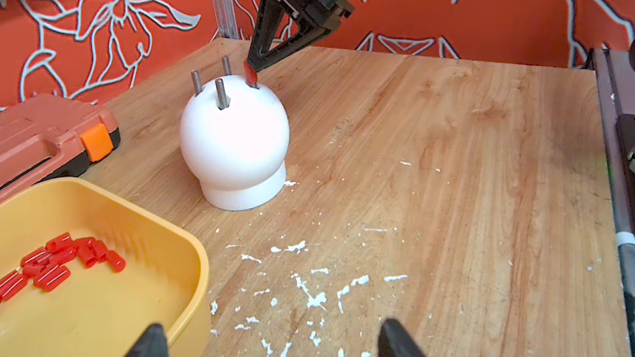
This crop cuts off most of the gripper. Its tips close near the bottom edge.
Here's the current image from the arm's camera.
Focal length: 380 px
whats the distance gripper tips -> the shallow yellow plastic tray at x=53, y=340 0.296 metres
